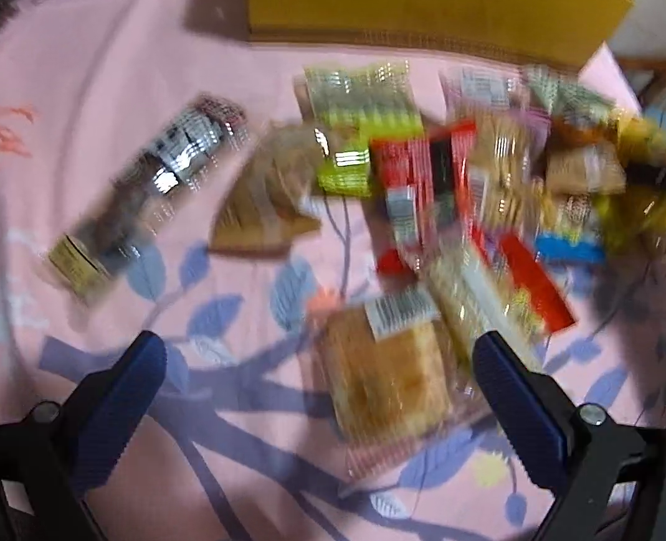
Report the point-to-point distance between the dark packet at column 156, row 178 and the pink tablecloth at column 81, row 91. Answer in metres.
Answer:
Approx. 0.135 metres.
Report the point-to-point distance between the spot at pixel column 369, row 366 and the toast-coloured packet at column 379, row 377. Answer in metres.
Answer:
Approx. 0.007 metres.
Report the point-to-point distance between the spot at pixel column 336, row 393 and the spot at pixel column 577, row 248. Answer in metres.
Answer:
Approx. 0.182 metres.
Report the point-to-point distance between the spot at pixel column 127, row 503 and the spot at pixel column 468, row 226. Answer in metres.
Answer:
Approx. 0.242 metres.
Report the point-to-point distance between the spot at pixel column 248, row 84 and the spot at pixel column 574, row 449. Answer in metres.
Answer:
Approx. 0.276 metres.
